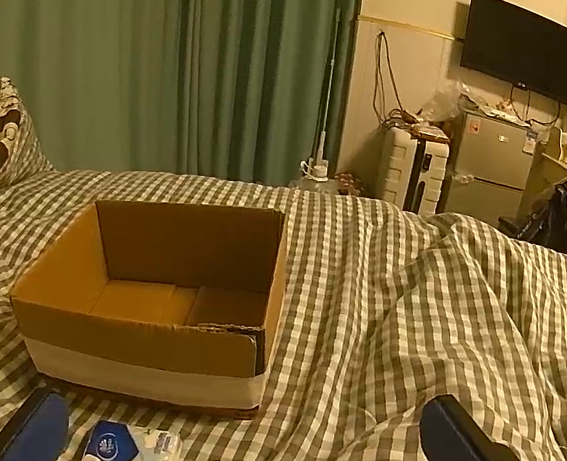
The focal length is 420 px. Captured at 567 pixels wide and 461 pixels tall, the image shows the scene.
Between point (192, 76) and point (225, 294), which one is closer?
point (225, 294)

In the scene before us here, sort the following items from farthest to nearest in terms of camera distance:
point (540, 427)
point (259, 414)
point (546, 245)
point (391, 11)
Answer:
point (391, 11), point (546, 245), point (259, 414), point (540, 427)

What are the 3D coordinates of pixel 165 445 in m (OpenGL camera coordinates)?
(-0.088, -0.164, -0.286)

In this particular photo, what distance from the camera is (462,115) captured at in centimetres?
182.1

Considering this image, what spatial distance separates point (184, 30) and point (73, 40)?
1059 mm

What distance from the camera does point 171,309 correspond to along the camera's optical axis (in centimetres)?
45.9

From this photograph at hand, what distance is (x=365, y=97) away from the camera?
218.9cm

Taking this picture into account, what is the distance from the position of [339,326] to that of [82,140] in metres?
1.293

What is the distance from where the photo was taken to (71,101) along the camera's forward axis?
1.258 meters

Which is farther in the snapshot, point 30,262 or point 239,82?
point 239,82

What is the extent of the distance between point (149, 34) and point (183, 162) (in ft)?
2.804

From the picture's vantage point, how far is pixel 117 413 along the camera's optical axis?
333 mm

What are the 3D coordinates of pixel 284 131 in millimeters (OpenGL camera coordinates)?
(13, 560, -2365)

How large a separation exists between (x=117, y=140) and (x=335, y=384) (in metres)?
1.522

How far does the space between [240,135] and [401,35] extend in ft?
3.509

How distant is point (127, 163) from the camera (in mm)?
1767

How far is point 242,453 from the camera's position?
304mm

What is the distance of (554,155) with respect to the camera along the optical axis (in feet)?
6.282

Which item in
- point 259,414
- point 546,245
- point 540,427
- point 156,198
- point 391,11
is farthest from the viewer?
point 391,11

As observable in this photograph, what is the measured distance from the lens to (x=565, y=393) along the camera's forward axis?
1.127 ft

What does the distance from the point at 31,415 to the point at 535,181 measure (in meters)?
2.310

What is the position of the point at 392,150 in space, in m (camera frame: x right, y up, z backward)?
(0.495, 0.365, -1.854)

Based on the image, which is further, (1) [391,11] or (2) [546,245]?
(1) [391,11]
